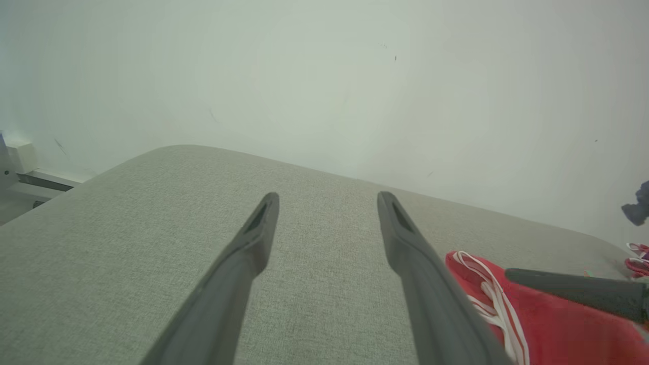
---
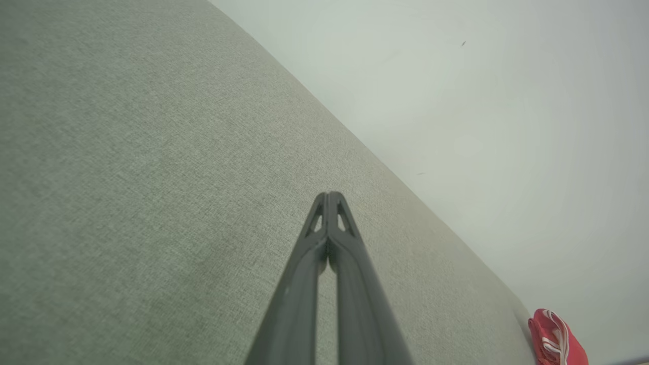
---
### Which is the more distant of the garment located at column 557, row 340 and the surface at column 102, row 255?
The garment located at column 557, row 340

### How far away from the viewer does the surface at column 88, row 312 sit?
Approx. 0.104 metres

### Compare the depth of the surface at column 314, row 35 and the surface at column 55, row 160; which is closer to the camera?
The surface at column 55, row 160

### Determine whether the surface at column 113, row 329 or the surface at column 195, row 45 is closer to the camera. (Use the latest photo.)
The surface at column 113, row 329

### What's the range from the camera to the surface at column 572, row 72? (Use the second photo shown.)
Approx. 0.458 metres

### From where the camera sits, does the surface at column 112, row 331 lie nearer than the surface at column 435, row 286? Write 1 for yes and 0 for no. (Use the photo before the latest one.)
0

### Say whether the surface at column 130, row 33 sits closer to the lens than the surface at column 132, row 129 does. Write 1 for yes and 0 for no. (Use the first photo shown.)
1

